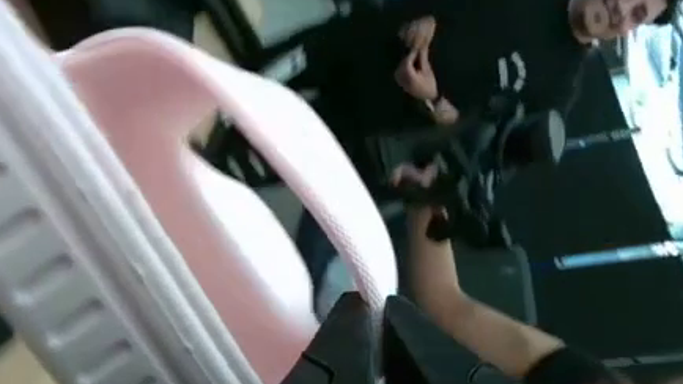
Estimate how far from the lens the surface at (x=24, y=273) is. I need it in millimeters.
~81 millimeters

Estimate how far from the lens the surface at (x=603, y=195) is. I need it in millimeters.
~2811 millimeters

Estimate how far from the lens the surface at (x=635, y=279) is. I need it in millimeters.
~2608 millimeters

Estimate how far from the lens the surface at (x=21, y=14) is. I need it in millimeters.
~446 millimeters

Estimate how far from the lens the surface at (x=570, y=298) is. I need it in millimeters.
~2641 millimeters

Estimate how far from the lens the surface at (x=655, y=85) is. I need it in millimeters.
~3268 millimeters

